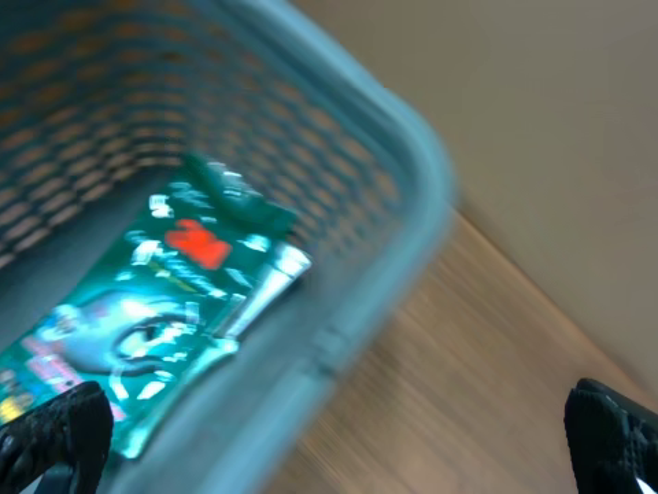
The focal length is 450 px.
(1) Camera view: the green packet left or right of the gripper? Reply in plain English.
Solution: From what I can see, left.
(2) The basket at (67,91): nearer than 20 centimetres to the end effector's fingertips? (yes/no)
Solution: No.
(3) How far must the end effector move forward until its tips are level with the green packet in centimeters? Reply in plain English.
Solution: 25.3 centimetres or so.
